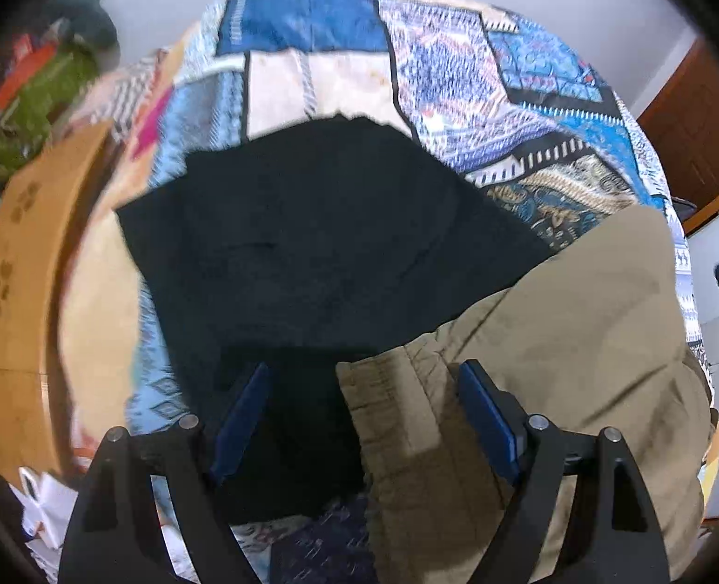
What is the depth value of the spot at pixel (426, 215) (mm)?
About 191 mm from the camera.
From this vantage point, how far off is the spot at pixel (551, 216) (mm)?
Its depth is about 171 mm.
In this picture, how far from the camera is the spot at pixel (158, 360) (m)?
Estimated at 0.143 m.
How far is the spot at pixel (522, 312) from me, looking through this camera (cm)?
It's about 11.9 cm away.
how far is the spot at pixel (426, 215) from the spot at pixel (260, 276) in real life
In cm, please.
Around 11.8 cm, point to point.
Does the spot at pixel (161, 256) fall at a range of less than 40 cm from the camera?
Yep
